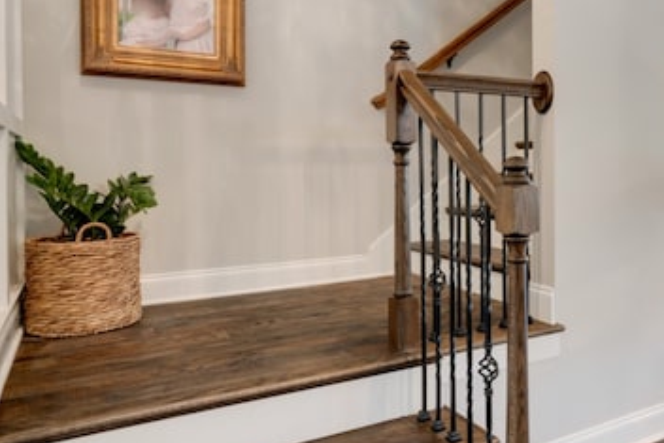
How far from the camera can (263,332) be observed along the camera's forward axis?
7.75 ft

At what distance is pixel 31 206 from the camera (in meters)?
2.72

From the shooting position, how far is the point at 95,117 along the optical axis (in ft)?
9.11

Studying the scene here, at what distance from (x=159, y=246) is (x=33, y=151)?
721mm

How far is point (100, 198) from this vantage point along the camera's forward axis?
8.34ft

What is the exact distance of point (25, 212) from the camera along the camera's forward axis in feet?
8.87

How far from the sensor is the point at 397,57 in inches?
77.5

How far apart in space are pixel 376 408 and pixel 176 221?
1.40 meters

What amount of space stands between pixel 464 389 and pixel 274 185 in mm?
1421

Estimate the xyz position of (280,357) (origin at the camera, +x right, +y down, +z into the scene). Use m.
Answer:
(-0.15, 0.44, 2.07)

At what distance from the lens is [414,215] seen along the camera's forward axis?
336cm

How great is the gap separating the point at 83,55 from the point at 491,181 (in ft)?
6.51

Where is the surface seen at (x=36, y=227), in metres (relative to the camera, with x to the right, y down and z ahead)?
(-1.18, 0.01, 2.75)

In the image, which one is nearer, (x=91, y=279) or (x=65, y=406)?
(x=65, y=406)

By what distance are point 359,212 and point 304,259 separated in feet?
1.25

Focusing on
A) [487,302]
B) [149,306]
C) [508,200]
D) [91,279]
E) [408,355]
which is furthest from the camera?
[149,306]

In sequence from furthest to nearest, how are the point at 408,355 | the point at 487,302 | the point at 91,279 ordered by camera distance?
1. the point at 91,279
2. the point at 408,355
3. the point at 487,302

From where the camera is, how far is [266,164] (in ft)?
10.0

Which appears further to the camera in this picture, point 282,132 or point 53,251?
point 282,132

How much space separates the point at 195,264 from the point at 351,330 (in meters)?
0.98

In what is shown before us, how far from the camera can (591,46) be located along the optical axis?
223 cm

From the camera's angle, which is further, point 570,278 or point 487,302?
point 570,278

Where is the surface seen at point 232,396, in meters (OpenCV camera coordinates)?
(-0.26, 0.48, 1.79)
